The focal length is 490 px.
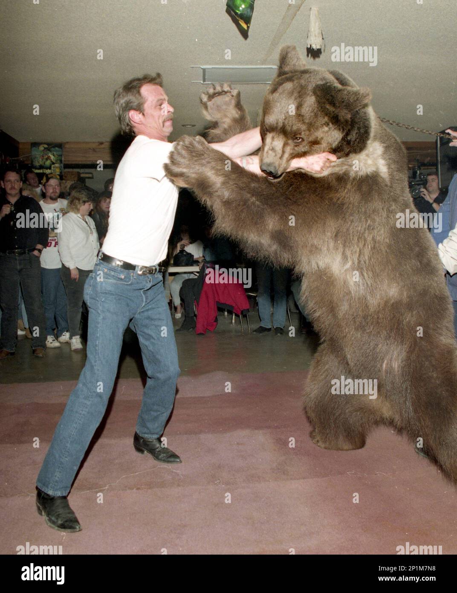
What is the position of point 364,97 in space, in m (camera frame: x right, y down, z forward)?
(0.71, -1.03, 2.53)

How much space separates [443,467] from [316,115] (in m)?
2.11

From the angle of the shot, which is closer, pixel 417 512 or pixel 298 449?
pixel 417 512

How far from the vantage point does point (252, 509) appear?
288cm

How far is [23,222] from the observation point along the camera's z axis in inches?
272

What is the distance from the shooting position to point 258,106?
939cm

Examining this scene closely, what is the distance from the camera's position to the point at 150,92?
3.04 metres

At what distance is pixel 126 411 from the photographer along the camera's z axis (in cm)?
459

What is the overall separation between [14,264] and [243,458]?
4.85 meters

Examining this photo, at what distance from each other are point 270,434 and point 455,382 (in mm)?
1678

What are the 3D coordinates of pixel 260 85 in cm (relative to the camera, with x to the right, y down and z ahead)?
(54, -355, 822)

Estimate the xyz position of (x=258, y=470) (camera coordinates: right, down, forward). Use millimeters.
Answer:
(211, 1201, 3379)

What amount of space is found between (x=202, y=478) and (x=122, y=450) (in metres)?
0.77

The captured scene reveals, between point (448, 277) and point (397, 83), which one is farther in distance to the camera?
point (397, 83)

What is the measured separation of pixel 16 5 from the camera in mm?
5277

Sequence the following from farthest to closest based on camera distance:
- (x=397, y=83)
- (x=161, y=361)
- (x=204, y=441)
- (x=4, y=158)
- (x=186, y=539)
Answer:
(x=4, y=158) → (x=397, y=83) → (x=204, y=441) → (x=161, y=361) → (x=186, y=539)

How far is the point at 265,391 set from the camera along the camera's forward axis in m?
5.16

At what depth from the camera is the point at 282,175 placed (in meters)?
2.66

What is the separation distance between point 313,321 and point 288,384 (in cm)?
234

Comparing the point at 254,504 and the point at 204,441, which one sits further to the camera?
the point at 204,441

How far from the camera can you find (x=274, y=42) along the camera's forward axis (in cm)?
659

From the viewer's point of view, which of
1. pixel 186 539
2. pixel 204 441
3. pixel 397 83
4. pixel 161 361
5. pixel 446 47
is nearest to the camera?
pixel 186 539

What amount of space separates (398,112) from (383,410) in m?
8.30
